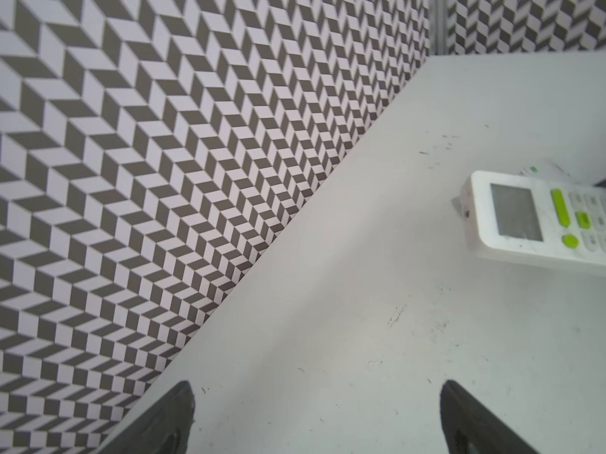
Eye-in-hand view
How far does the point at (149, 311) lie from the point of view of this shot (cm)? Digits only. 43.5
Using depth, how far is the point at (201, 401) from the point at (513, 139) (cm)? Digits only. 65.8
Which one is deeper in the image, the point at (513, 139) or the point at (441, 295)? point at (513, 139)
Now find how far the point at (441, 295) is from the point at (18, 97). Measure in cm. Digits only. 53.0
